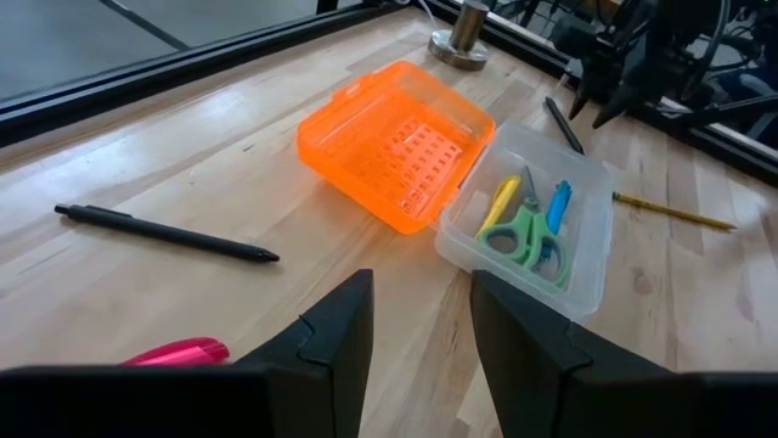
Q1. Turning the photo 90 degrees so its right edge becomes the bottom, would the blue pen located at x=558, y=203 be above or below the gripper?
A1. below

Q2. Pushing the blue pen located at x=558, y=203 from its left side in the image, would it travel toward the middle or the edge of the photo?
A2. the edge

